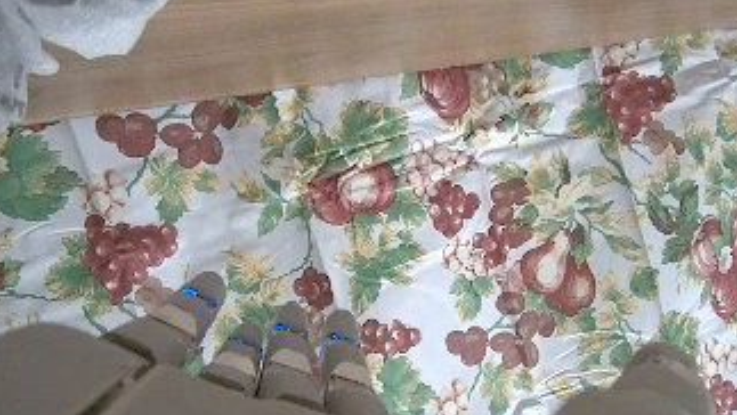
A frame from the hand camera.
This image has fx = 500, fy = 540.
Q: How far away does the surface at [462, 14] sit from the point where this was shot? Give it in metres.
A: Around 0.432 metres.
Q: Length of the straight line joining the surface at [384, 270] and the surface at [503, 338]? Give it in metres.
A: Around 0.166 metres.
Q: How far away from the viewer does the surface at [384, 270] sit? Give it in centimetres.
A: Around 53.2 centimetres.
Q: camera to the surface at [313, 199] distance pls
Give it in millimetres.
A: Around 529 millimetres.
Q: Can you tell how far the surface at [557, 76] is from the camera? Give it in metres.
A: Around 0.587 metres.
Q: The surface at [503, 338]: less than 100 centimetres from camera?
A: Yep.
